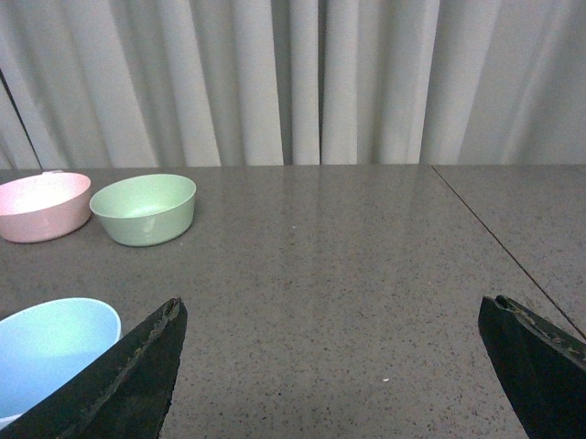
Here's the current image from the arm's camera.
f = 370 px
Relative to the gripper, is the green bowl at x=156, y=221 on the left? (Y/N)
Y
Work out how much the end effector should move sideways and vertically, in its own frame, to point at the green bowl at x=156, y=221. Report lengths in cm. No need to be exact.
left 15 cm / down 12 cm
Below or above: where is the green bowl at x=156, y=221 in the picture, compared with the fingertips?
above
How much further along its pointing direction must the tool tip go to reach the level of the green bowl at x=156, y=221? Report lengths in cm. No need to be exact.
26 cm
